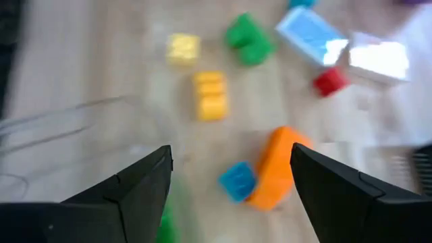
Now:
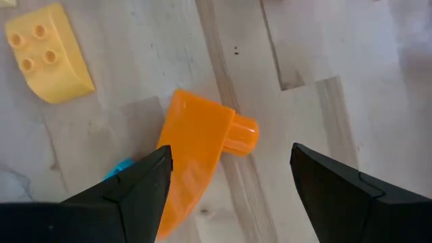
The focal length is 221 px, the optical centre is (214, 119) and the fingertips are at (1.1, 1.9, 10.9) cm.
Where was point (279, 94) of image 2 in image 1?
[319, 144]
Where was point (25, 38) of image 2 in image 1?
[206, 82]
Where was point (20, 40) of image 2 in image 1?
[203, 82]
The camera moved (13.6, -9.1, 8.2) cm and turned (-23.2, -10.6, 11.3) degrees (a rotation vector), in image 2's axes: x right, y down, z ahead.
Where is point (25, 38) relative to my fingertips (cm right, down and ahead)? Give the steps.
Same point in image 1: (206, 82)
Lens distortion: small
Without the rotation = (206, 82) rotated by (23.2, 10.6, -11.3) degrees = (231, -25)
Disparity in x = 231 − 25 = 206 px
Pixels from centre = 231 − 214 = 17 px
Depth = (focal length × move right − pixels from centre × move ahead) / disparity = (221 × 13.6 − 17 × 8.2) / 206 = (3005.6 − 139.4) / 206 = 2866.2 / 206 = 13.9 cm
Right of the camera = (x − centre x) × depth / focal length = (25 − 214) × 13.9 / 221 = -11.9 cm
Down from the camera = (y − centre y) × depth / focal length = (38 − 119) × 13.9 / 221 = -5.1 cm
From the fingertips = (right, down, depth) − fingertips = (-11.9, -5.1, 13.9) − (1.1, 1.9, 10.9) = (-13.0, -7.0, 3.0) cm
Between the fingers? no
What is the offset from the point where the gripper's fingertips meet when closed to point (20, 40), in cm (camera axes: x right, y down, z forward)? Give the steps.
Same point in image 1: (203, 82)
Lens distortion: small
Without the rotation = (203, 82) rotated by (23.2, 10.6, -11.3) degrees = (228, -24)
Disparity in x = 228 − 20 = 208 px
Pixels from centre = 228 − 214 = 14 px
Depth = (focal length × move right − pixels from centre × move ahead) / disparity = (221 × 13.6 − 14 × 8.2) / 208 = (3005.6 − 114.8) / 208 = 2890.8 / 208 = 13.9 cm
Right of the camera ≈ -12.4 cm
Down from the camera ≈ -5.0 cm
From the fingertips = (right, down, depth) − fingertips = (-12.4, -5.0, 13.9) − (1.1, 1.9, 10.9) = (-13.5, -6.9, 3.0) cm
Between the fingers? no
